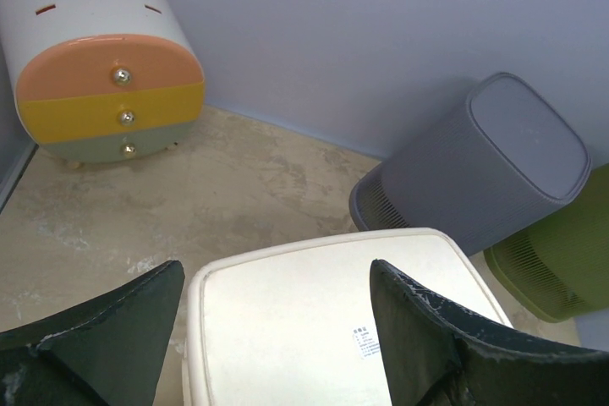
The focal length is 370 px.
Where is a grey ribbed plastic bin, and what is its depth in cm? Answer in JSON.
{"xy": [484, 173], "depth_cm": 49.1}
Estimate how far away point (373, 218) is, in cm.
67.5
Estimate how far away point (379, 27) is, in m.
0.57
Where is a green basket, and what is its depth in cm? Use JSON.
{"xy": [571, 264], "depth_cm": 66.1}
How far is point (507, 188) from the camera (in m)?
0.48
